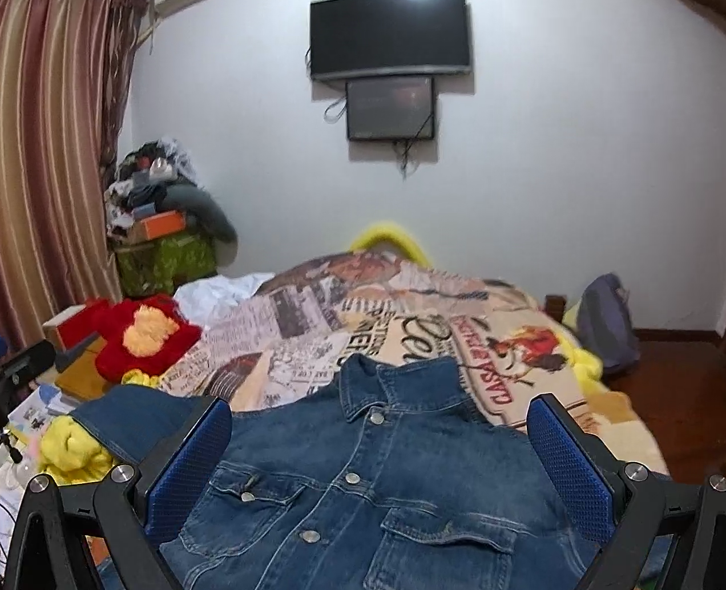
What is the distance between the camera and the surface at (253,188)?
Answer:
Around 1.80m.
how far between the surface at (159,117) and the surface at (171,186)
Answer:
Around 0.65m.
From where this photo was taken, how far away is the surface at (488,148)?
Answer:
Around 1.43m.
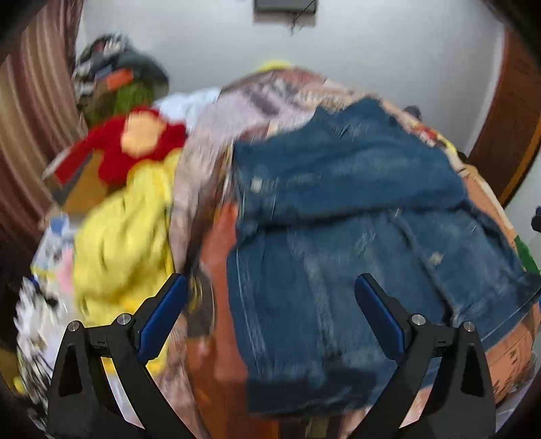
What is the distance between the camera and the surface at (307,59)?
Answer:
Around 1.15m.
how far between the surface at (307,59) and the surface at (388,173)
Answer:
Around 1.35m.
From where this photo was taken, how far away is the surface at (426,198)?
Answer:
Around 0.28m.
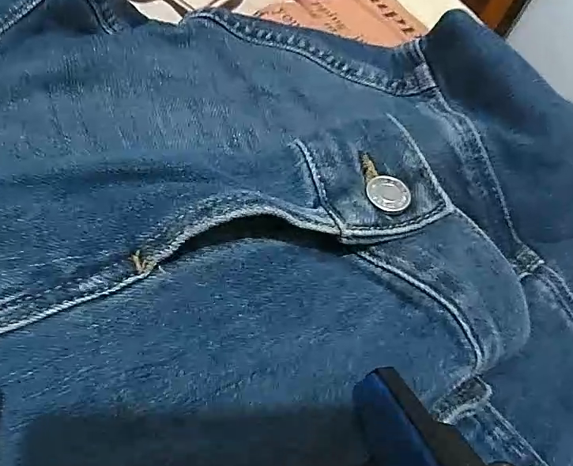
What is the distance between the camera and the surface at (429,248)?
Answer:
Around 0.16m.
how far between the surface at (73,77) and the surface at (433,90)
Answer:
Around 0.17m.
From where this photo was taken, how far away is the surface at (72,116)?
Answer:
Around 0.17m.
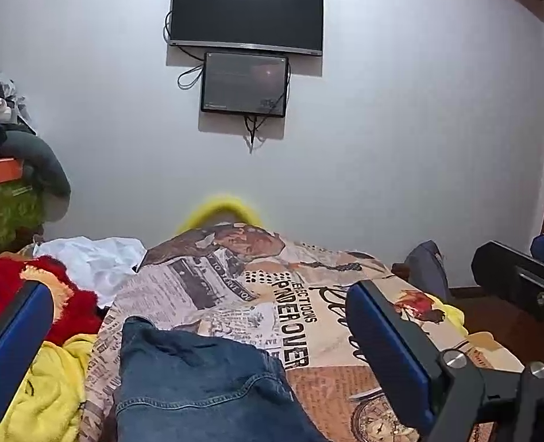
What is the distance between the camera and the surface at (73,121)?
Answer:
Around 1.60m.
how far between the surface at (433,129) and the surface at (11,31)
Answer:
Around 2.50m.
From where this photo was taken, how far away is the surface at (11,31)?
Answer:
Around 1.40m.
